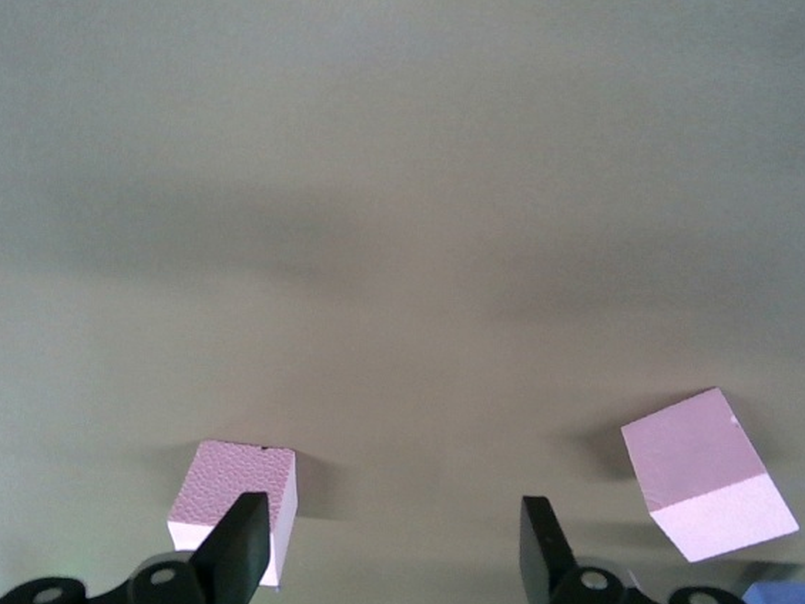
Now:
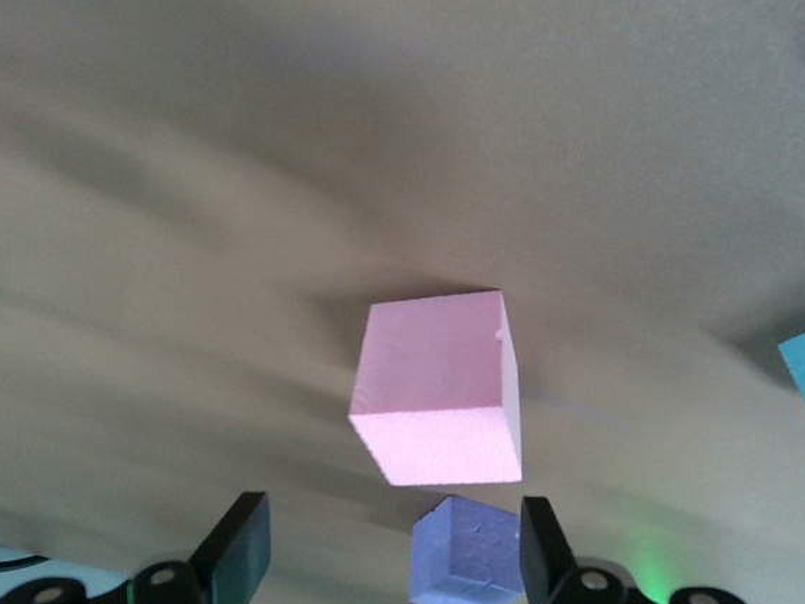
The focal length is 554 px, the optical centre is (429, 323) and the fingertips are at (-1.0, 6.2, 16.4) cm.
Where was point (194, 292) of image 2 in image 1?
[490, 460]
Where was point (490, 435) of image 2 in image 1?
[763, 497]
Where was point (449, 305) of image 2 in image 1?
[682, 410]
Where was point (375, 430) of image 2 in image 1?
[670, 519]
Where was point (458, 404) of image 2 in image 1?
[730, 480]
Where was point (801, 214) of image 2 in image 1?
out of view
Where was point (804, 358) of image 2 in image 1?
out of view
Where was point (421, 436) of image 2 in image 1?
[707, 514]
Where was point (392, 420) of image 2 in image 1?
[683, 508]
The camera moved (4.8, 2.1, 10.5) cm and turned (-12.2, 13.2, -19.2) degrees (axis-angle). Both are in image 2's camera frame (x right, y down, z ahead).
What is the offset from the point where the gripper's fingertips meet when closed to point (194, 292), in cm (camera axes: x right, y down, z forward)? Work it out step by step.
Same point in image 1: (490, 460)
Lens distortion: small
With the camera's turn undone = (490, 460) rotated by (12.2, -13.2, 19.2) degrees = (336, 333)
Parallax in x = 336 - 194 = 142 px
Pixels from centre = 336 - 429 = -93 px
Depth = (focal length × move right - pixels from centre × move ahead) / parallax = (554 × 4.8 - (-93) × 10.5) / 142 = (2659.2 - (-976.5)) / 142 = 3635.7 / 142 = 25.6 cm
Right of the camera = (x - centre x) × depth / focal length = (194 - 429) × 25.6 / 554 = -10.9 cm
Down from the camera = (y - centre y) × depth / focal length = (292 - 323) × 25.6 / 554 = -1.4 cm
Offset = (right, down, depth) - fingertips = (-10.9, -1.4, 25.6) - (-1.0, 6.2, 16.4) = (-9.9, -7.6, 9.2) cm
Would the fingertips close on that exact spot? no
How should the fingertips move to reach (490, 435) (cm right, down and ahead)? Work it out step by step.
Same point in image 1: (763, 497)
Lens distortion: small
With the camera's turn undone = (763, 497) rotated by (12.2, -13.2, 19.2) degrees = (552, 431)
Parallax in x = 552 - 490 = 62 px
Pixels from centre = 552 - 429 = 123 px
Depth = (focal length × move right - pixels from centre × move ahead) / parallax = (554 × 4.8 - 123 × 10.5) / 62 = (2659.2 - 1291.5) / 62 = 1367.7 / 62 = 22.1 cm
Right of the camera = (x - centre x) × depth / focal length = (490 - 429) × 22.1 / 554 = 2.4 cm
Down from the camera = (y - centre y) × depth / focal length = (435 - 323) × 22.1 / 554 = 4.5 cm
Offset = (right, down, depth) - fingertips = (2.4, 4.5, 22.1) - (-1.0, 6.2, 16.4) = (3.4, -1.7, 5.7) cm
Would the fingertips close on that exact spot? no
